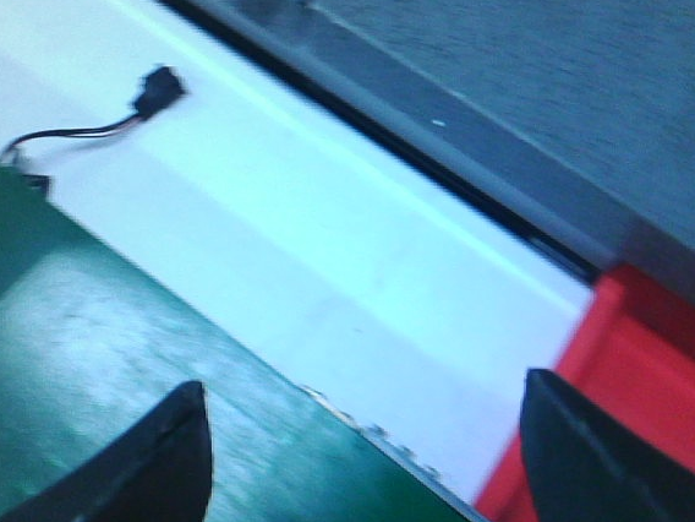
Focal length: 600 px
As the crow flies, the surface at column 622, row 36 to the surface at column 693, row 26 is 5 cm.
Taking depth into account, the surface at column 540, row 224 and the surface at column 581, row 266 are 4 cm apart.
The surface at column 392, row 291 has a depth from the camera of 37 cm.
The camera is separated from the surface at column 622, row 36 by 35 cm.
The distance from the camera to the surface at column 581, row 266 is 39 cm.
The camera sees the surface at column 693, row 26 at a depth of 36 cm.
The camera is separated from the surface at column 622, row 248 by 33 cm.
Straight-line distance, the surface at column 392, row 291 to the surface at column 622, row 248: 13 cm.
